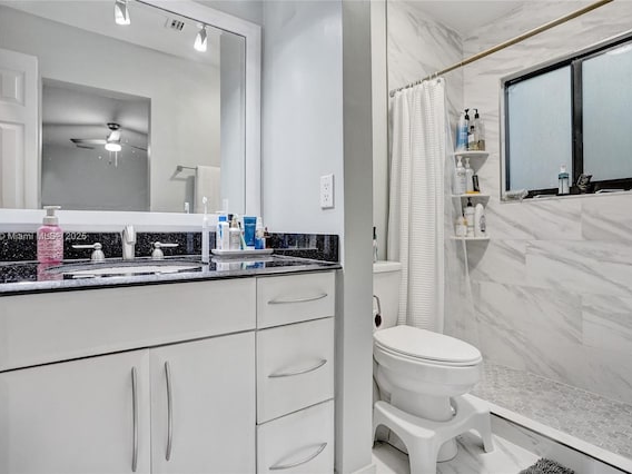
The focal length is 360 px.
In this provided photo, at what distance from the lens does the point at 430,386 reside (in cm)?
146

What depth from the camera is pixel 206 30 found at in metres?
1.72

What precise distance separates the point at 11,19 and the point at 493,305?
9.84ft

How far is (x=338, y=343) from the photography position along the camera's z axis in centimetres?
133

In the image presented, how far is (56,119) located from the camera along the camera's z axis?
1.37m

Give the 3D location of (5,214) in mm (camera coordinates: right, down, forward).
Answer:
(-1127, -83, 1257)

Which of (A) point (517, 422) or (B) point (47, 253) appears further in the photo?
(A) point (517, 422)

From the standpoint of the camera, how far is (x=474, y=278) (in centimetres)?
270

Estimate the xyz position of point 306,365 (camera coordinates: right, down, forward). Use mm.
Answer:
(-34, 436, 1224)

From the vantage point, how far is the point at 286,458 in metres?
1.18

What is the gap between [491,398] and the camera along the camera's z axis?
79.3 inches

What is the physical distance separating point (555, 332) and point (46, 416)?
2569 mm

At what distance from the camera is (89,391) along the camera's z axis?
84cm

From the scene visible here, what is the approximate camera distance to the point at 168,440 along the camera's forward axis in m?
0.94

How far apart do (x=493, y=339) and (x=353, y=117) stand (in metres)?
2.03

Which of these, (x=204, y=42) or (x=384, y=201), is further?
(x=384, y=201)

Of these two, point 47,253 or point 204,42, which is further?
point 204,42

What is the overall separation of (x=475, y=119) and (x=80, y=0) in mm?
2369

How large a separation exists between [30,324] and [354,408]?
1064 mm

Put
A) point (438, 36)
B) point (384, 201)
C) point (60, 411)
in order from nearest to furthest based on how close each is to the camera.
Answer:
point (60, 411), point (384, 201), point (438, 36)

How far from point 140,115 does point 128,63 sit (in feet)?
0.72

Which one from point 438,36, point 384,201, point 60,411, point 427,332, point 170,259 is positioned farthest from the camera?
point 438,36

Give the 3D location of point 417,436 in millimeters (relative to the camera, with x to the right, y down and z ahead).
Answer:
(398, 784, 1435)
